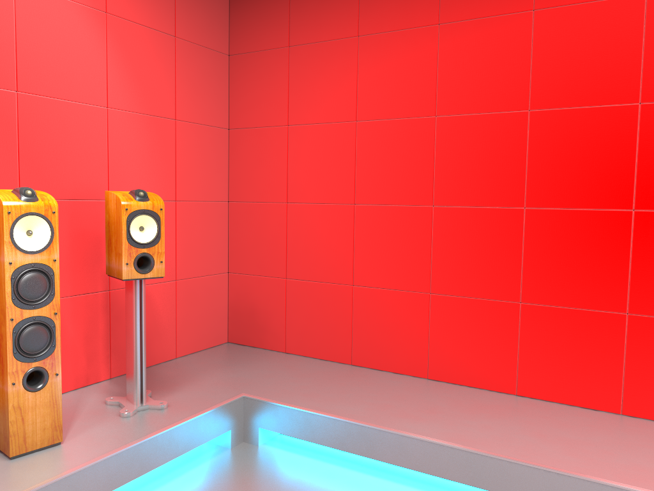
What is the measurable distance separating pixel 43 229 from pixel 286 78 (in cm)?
195

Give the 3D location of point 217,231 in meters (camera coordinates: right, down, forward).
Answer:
(-0.75, -0.09, 3.88)

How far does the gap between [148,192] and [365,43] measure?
1558 mm

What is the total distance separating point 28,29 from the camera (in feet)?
8.76

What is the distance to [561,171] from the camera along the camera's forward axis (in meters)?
2.85

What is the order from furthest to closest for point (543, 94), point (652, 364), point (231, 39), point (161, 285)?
point (231, 39), point (161, 285), point (543, 94), point (652, 364)

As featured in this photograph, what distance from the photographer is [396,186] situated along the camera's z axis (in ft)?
10.9

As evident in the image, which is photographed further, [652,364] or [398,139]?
[398,139]

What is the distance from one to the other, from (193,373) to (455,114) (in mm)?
2100

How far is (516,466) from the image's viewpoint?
7.40 feet

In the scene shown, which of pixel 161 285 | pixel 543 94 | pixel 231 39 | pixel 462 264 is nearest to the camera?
pixel 543 94

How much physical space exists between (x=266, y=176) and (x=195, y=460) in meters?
1.84

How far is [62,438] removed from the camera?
2.39 metres

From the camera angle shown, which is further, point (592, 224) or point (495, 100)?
point (495, 100)

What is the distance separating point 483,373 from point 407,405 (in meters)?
0.53

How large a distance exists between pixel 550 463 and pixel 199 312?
2.35 metres

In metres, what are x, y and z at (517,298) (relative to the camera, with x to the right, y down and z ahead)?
(1.00, 0.28, 3.00)

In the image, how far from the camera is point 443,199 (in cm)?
317

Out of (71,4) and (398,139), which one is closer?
(71,4)

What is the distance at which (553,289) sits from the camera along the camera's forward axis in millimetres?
2900

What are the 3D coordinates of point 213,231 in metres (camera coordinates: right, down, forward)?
(-0.77, -0.10, 3.85)

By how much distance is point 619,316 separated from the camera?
2.75 meters

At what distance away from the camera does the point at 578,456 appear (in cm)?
230
